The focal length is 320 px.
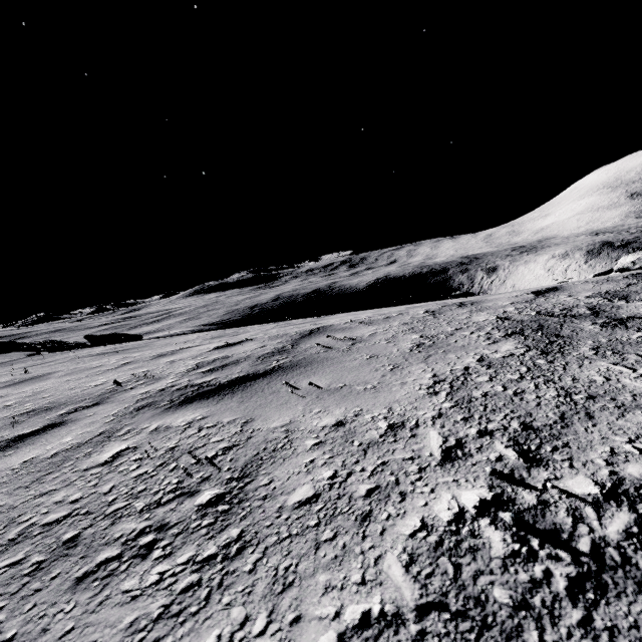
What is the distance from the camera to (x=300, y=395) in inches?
78.7

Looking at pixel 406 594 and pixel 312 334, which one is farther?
pixel 312 334

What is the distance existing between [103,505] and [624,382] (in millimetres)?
2235

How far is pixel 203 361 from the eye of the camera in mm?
3594

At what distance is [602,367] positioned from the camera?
1611 millimetres

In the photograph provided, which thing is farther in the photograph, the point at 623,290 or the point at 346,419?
the point at 623,290

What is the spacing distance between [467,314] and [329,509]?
301 cm

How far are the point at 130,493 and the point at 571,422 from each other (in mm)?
1729

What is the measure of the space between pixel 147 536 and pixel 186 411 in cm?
113

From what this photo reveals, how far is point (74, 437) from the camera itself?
6.58 feet

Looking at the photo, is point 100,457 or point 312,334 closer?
point 100,457

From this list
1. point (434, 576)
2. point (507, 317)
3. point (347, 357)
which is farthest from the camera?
point (507, 317)

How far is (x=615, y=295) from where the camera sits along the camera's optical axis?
10.1 feet

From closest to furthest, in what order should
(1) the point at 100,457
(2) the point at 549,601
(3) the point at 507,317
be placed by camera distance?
(2) the point at 549,601, (1) the point at 100,457, (3) the point at 507,317

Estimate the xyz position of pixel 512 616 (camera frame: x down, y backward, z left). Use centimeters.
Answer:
(57, -62, -37)

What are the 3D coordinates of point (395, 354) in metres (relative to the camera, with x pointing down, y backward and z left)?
(0.26, -2.49, -0.58)

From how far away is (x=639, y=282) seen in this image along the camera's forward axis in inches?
137

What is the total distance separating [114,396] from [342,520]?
104 inches

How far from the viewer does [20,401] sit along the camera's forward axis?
327 cm

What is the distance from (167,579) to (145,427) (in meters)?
1.28

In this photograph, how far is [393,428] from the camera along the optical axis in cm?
140

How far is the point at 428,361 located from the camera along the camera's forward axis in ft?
7.18

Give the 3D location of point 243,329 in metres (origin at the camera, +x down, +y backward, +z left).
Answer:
(0.21, -7.77, 1.88)
